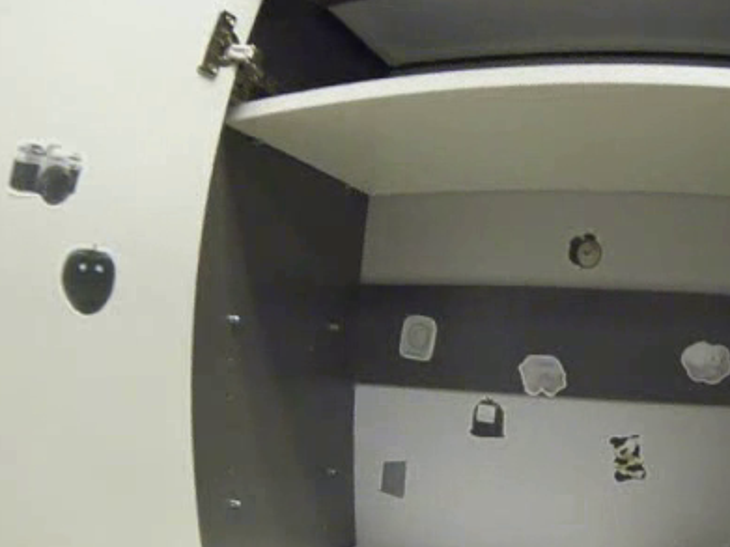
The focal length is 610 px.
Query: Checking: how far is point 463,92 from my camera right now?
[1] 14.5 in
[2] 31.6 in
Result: 1
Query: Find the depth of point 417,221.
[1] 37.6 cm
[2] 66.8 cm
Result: 2
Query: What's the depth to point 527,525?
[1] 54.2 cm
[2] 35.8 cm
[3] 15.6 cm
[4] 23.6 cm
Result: 1
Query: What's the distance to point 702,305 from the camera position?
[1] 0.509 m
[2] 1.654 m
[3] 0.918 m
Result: 1
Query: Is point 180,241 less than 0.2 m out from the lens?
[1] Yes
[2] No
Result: 2
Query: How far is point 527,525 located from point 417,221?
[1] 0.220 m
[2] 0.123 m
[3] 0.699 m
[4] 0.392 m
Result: 4
